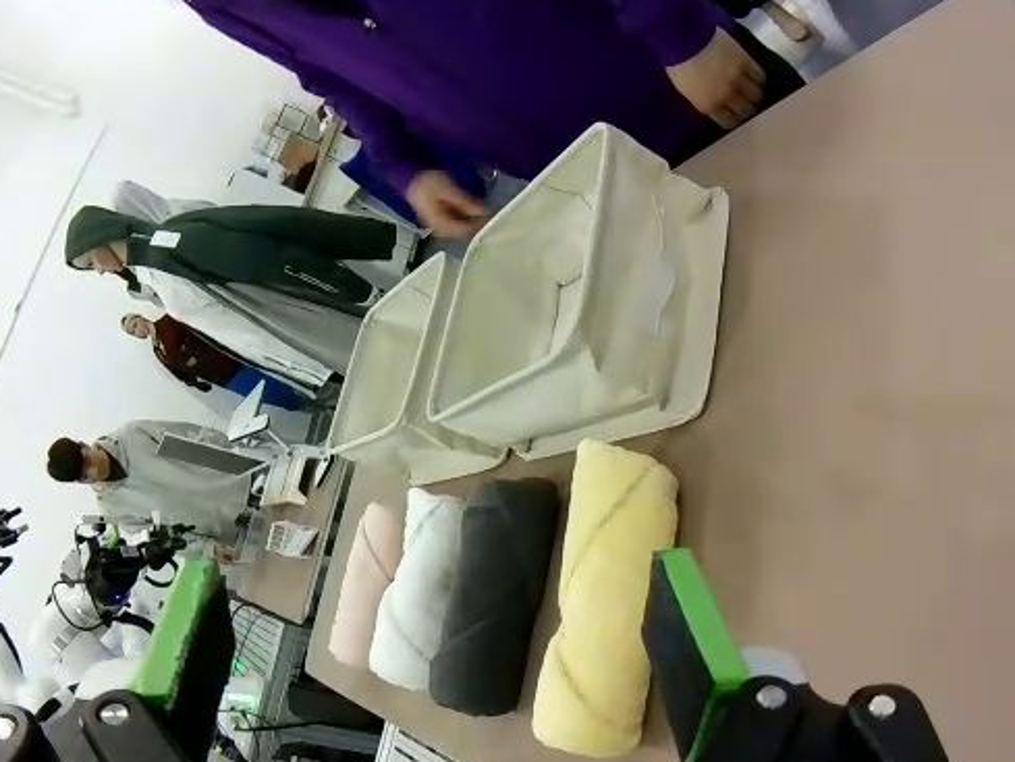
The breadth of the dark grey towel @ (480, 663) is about 8.0 cm.
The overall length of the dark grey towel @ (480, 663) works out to 21.2 cm.
